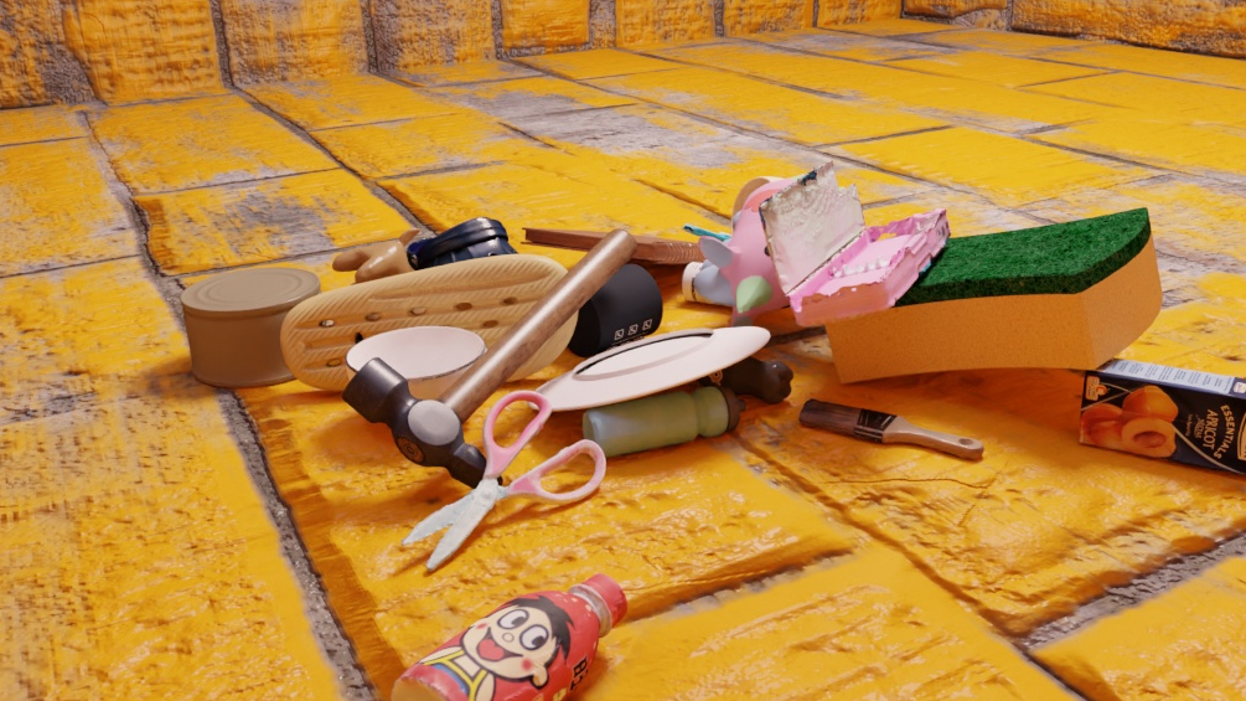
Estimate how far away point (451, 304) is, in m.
0.981
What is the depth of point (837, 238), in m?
0.899
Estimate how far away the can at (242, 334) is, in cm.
106.1
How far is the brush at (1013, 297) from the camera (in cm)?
97.1
